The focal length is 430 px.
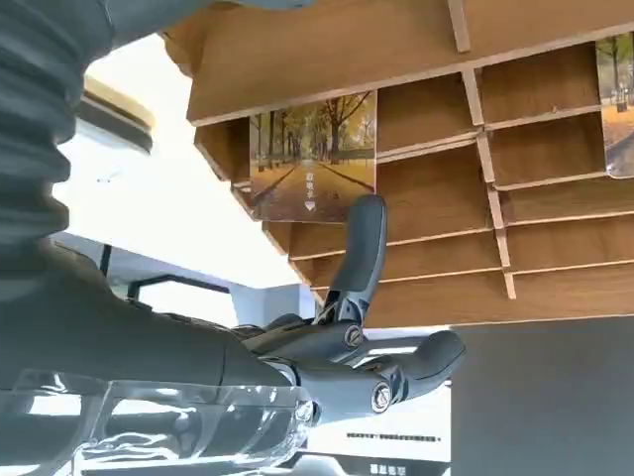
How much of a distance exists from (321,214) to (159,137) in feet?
0.69

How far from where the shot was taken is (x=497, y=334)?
29.6 centimetres

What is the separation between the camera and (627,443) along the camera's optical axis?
0.803 feet

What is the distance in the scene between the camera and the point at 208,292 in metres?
3.74

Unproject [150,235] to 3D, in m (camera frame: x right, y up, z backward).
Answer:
(-0.190, 0.003, -0.512)

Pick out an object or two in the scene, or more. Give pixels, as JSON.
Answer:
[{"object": "rack", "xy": [581, 223]}]

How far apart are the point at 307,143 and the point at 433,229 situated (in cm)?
6.5

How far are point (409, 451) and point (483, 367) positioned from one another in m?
6.85

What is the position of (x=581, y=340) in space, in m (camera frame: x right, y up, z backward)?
(0.180, -0.070, -0.273)

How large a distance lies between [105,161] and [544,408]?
0.33m

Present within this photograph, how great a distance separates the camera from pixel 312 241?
0.655ft

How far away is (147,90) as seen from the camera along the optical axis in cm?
27.1

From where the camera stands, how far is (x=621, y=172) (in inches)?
4.93

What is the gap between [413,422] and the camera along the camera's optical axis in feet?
21.03

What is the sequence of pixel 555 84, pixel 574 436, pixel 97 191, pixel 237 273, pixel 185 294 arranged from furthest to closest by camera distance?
pixel 185 294, pixel 237 273, pixel 97 191, pixel 574 436, pixel 555 84

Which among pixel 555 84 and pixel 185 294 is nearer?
pixel 555 84

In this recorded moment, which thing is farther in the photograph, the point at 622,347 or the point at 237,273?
the point at 237,273

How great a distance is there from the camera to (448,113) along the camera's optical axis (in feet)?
0.46
